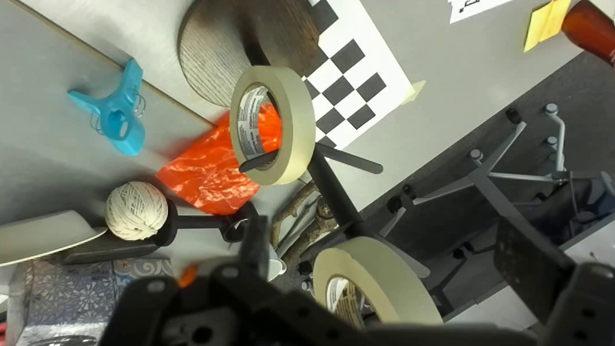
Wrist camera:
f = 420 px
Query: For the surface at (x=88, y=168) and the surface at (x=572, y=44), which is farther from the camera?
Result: the surface at (x=572, y=44)
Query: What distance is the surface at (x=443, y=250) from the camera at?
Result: approx. 3.267 m
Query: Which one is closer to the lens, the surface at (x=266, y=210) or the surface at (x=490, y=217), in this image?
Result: the surface at (x=266, y=210)
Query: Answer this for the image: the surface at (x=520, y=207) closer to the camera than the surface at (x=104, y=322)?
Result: no
